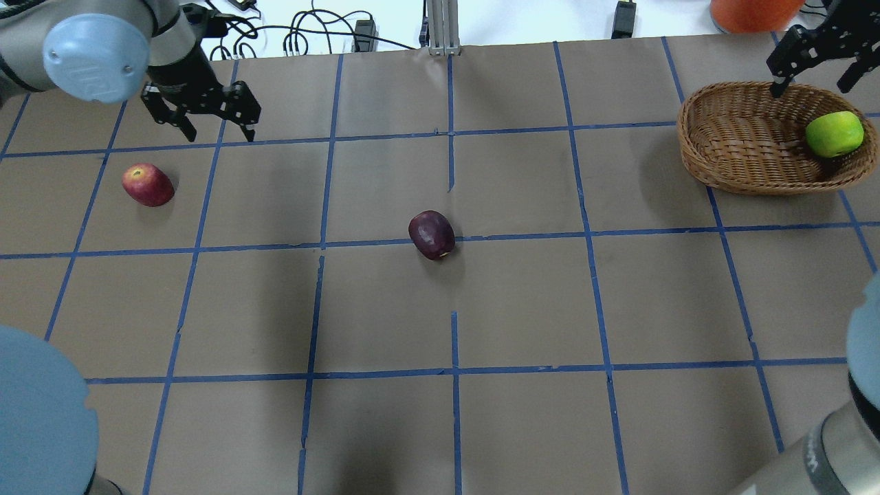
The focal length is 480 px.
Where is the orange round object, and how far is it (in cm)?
(736, 16), 110.2 cm
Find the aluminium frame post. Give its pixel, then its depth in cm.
(442, 15), 97.3 cm
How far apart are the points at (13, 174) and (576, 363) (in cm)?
117.8
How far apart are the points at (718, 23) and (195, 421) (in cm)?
139.4
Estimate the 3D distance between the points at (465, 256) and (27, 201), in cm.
90.1
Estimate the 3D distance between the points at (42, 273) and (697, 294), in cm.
119.3
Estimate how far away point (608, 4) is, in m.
1.216
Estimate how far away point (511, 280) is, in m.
0.842
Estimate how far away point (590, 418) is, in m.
0.743
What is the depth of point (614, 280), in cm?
83.4
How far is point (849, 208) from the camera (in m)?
0.868
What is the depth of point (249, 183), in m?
0.959
